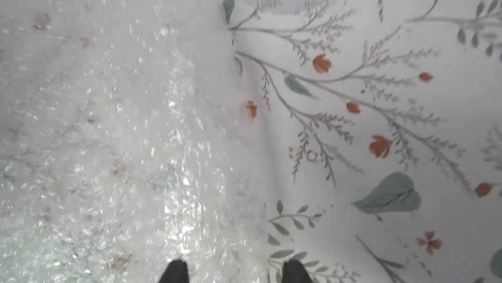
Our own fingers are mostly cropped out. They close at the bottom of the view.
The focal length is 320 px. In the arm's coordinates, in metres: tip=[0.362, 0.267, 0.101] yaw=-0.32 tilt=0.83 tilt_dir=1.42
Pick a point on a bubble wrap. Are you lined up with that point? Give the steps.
Bubble wrap: at (55, 153)
Spot straight below the gripper: (264, 255)
Offset right in the picture ≈ -0.140 m
Offset up in the picture ≈ 0.056 m
Picture right, in the arm's axes = (cos(yaw), sin(yaw)) = (cos(-0.32), sin(-0.32)) = (0.949, -0.315)
Picture up, in the arm's axes = (-sin(yaw), cos(yaw)) = (0.315, 0.949)
Move = offset right · picture right + offset up · picture up = -0.140 · (0.949, -0.315) + 0.056 · (0.315, 0.949) = (-0.115, 0.097) m
Goal = tip + move = (0.362, 0.267) + (-0.115, 0.097) = (0.247, 0.364) m
Length of the move = √((-0.115)² + 0.097²) = 0.150 m
Lined up (within 0.02 m)? 0.150 ≥ 0.02, so no
